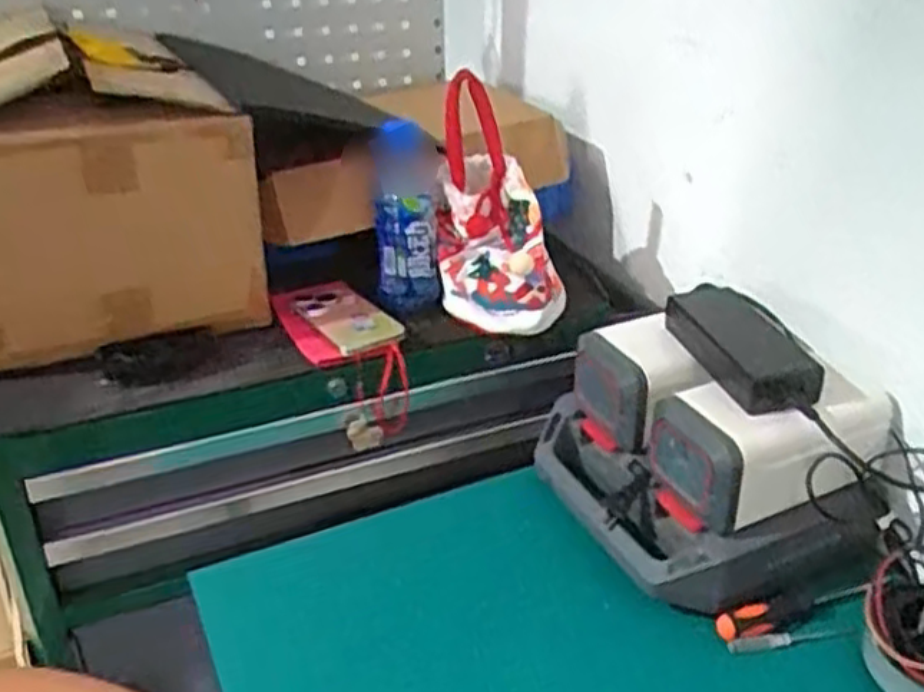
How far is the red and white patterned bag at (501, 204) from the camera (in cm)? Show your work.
Edges: (454, 74), (533, 336)
Actual size ≈ 29.6 cm
Size in the image = √((533 - 454)² + (336 - 74)²) = 274 px
Focal length ≈ 920 px
Depth = focal length × actual size / size in the image = 920 × 29.6 / 274 = 99.4 cm
